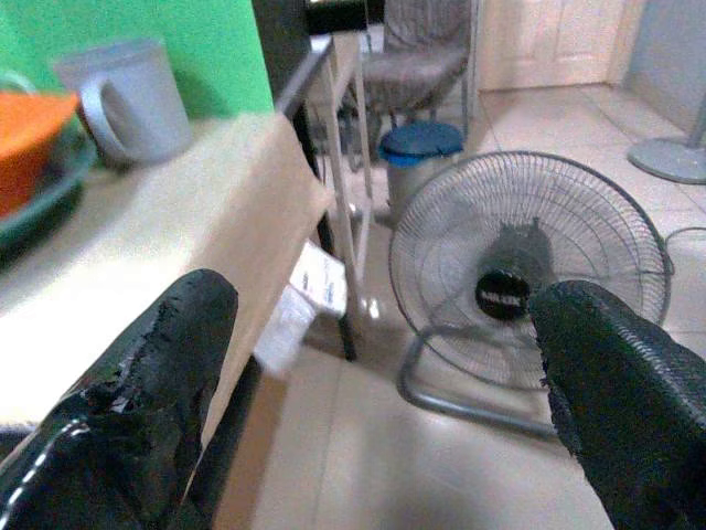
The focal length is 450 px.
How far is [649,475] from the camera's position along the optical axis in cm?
6.3

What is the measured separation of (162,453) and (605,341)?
0.232ft

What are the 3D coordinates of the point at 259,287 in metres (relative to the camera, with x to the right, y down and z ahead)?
(-0.062, 0.018, 0.302)

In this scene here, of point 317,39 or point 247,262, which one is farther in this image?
point 317,39

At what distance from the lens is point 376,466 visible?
82.6 cm

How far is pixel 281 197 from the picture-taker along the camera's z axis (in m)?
0.355

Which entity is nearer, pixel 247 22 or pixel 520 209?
pixel 247 22

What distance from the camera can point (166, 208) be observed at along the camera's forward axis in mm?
279

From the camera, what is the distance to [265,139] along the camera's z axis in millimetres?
359

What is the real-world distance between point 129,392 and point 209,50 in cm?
39.1

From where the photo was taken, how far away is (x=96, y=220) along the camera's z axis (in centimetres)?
27.7

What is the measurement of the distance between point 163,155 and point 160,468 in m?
0.323

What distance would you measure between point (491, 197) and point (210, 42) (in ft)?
1.562

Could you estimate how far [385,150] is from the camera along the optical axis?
121.6 centimetres

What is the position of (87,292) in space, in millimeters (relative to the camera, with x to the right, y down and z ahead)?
(-129, 15, 218)

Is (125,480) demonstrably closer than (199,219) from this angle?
Yes

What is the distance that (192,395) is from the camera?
0.244ft

